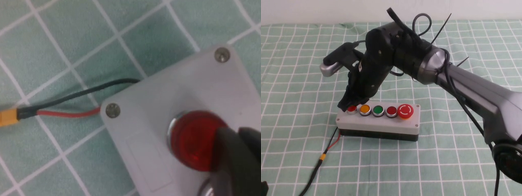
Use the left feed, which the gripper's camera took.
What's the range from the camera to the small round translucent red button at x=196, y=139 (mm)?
132
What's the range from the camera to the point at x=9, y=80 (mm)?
223
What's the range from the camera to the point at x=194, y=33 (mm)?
217
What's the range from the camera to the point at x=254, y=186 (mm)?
75
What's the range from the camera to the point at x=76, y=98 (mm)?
220
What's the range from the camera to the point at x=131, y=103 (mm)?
153
